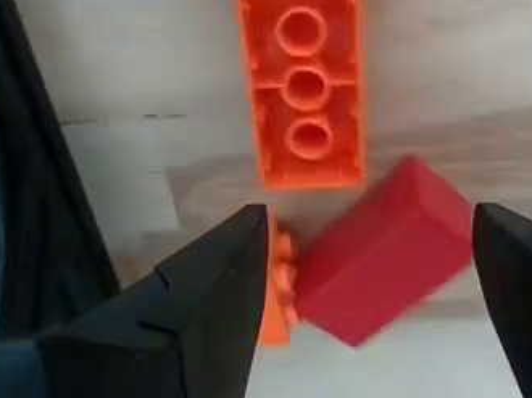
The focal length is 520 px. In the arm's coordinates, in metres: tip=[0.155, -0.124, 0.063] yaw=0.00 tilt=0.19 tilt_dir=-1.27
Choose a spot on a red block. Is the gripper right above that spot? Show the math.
Red block: at (389, 252)
Where the gripper would land: (344, 109)
Offset right in the picture ≈ 0.014 m
Offset up in the picture ≈ -0.044 m
Picture right, in the arm's axes = (cos(yaw), sin(yaw)) = (cos(0.00), sin(0.00)) = (1.000, 0.000)
Picture up, in the arm's axes = (-sin(yaw), cos(yaw)) = (0.000, 1.000)
Move = offset right × picture right + offset up × picture up = 0.014 × (1.000, 0.000) + (-0.044) × (0.000, 1.000) = (0.014, -0.044) m
New position = tip + move = (0.155, -0.124) + (0.014, -0.044) = (0.169, -0.168) m
Length of the move = √(0.014² + (-0.044)²) = 0.046 m
Lined up (within 0.02 m)? 0.046 ≥ 0.02, so no
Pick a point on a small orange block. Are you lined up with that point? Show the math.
Small orange block: at (300, 2)
Where the gripper would land: (344, 109)
Offset right in the picture ≈ -0.012 m
Offset up in the picture ≈ 0.032 m
Picture right, in the arm's axes = (cos(yaw), sin(yaw)) = (cos(0.00), sin(0.00)) = (1.000, 0.000)
Picture up, in the arm's axes = (-sin(yaw), cos(yaw)) = (0.000, 1.000)
Move = offset right × picture right + offset up × picture up = -0.012 × (1.000, 0.000) + 0.032 × (0.000, 1.000) = (-0.012, 0.032) m
New position = tip + move = (0.155, -0.124) + (-0.012, 0.032) = (0.143, -0.092) m
Length of the move = √((-0.012)² + 0.032²) = 0.034 m
Lined up (within 0.02 m)? 0.034 ≥ 0.02, so no
